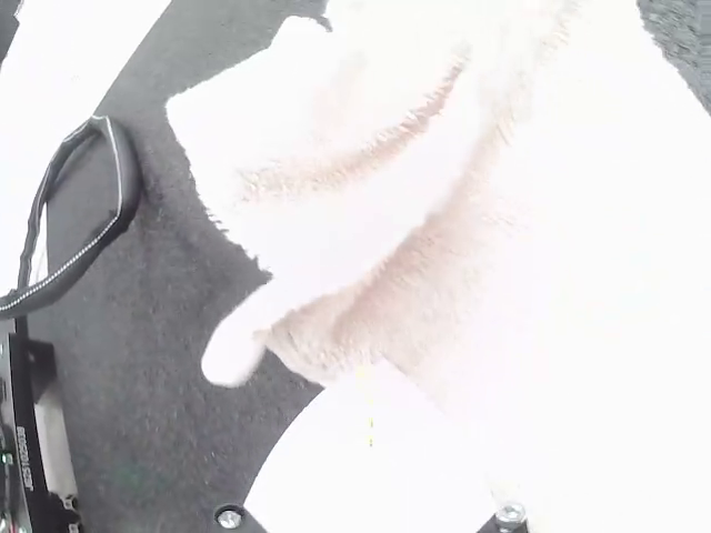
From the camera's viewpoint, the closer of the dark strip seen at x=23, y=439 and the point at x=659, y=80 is the point at x=659, y=80.
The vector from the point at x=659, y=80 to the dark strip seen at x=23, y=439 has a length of 0.383 m.
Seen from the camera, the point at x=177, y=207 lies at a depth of 0.300 m.
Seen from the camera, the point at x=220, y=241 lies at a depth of 0.267 m.
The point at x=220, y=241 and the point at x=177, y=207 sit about 0.050 m from each other.
